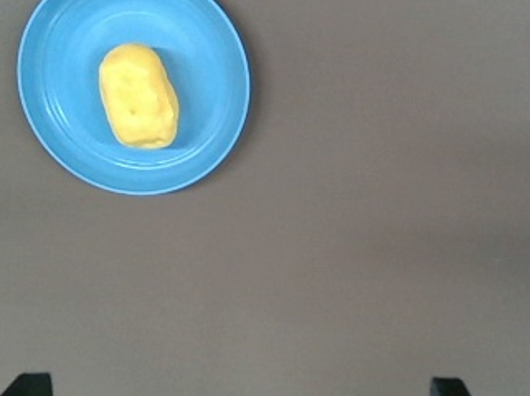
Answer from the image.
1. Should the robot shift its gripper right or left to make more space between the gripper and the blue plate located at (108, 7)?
Right
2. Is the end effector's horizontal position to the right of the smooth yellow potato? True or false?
True
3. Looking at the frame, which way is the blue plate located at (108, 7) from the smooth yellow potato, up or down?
Up
